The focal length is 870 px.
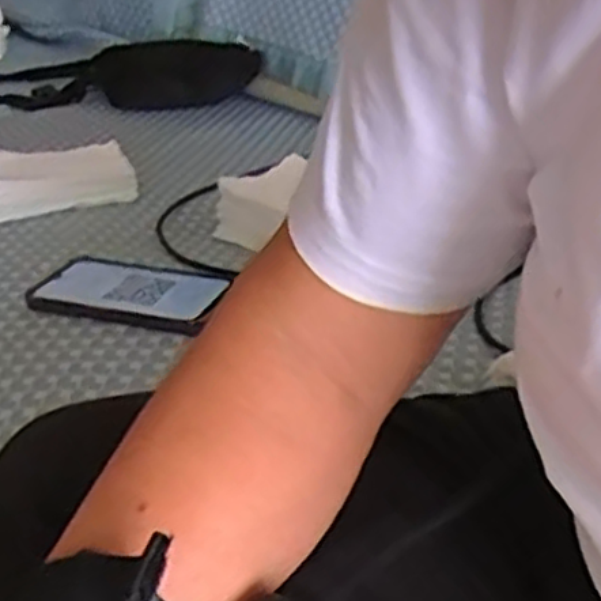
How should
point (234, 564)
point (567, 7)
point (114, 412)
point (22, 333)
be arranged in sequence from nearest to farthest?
point (567, 7) → point (234, 564) → point (114, 412) → point (22, 333)

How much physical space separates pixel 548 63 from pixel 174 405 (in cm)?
16.8

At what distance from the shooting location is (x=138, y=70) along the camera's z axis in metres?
1.179

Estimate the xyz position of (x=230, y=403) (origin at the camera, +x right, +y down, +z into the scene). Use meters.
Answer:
(-0.024, 0.035, 0.299)

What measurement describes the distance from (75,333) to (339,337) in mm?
391

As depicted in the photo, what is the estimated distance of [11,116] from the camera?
48.33 inches

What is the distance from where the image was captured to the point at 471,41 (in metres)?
0.244

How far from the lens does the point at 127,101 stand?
1.167 meters

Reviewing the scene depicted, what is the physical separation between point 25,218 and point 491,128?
681mm

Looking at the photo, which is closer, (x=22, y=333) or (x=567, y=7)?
(x=567, y=7)

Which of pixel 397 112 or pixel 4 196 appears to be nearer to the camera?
pixel 397 112

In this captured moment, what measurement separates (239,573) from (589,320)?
0.474 ft

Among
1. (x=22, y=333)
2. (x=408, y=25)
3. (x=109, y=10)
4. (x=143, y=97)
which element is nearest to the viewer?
(x=408, y=25)

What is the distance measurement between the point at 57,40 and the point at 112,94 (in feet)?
1.302

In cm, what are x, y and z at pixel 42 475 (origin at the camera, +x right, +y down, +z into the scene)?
(-11.2, 7.6, 37.6)

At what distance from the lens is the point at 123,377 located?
60.4 centimetres

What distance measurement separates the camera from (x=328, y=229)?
30.0cm

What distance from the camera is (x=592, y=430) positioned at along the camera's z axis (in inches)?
8.83

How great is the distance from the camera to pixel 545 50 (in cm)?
22.2

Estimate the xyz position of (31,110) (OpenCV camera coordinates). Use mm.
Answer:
(-380, -268, 1245)

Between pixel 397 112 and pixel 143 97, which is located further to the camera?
pixel 143 97

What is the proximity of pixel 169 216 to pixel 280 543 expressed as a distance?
0.604 meters

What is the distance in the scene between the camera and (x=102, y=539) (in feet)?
0.924
